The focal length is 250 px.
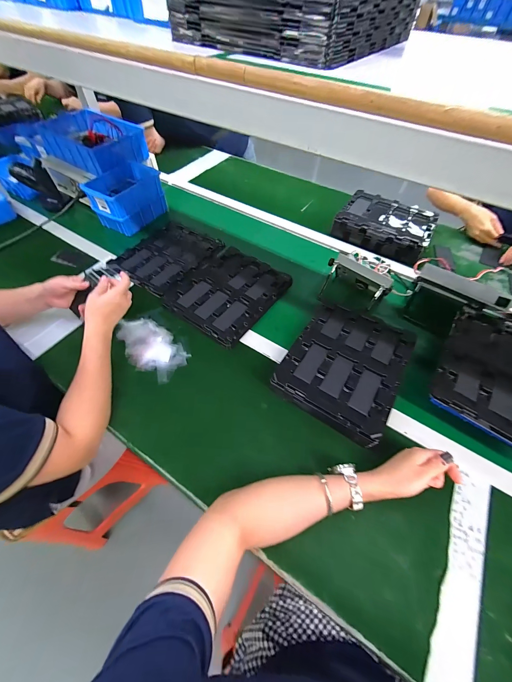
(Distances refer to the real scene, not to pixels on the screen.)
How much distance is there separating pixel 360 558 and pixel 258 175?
3.809 ft

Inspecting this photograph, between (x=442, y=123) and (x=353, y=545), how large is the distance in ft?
1.75

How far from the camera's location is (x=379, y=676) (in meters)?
0.37

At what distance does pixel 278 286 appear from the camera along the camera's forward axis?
66.6cm

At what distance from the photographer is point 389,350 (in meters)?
0.54

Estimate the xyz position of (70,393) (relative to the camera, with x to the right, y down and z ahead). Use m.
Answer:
(-0.329, 0.094, 0.451)

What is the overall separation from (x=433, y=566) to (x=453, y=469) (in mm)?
142

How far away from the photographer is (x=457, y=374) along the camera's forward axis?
0.48m

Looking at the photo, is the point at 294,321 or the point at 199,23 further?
the point at 294,321

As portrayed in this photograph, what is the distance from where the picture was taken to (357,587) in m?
0.37

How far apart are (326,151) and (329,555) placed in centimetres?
54.6

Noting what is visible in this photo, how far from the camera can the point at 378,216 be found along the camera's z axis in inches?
31.12

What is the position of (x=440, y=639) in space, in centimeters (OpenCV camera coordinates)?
(24.4, 39.4, 33.5)

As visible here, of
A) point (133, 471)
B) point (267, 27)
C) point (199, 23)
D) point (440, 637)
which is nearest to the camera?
point (267, 27)

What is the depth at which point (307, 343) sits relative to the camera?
0.55m

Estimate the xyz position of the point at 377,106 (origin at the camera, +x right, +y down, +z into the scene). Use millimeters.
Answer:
(105, -204, 221)

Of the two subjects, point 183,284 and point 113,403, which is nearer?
point 113,403

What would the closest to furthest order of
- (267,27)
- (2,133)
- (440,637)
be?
(267,27)
(440,637)
(2,133)

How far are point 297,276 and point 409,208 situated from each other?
1.532 feet

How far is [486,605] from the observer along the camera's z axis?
0.35m

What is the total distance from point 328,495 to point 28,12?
0.97m

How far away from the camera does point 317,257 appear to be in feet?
2.48

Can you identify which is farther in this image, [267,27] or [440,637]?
[440,637]
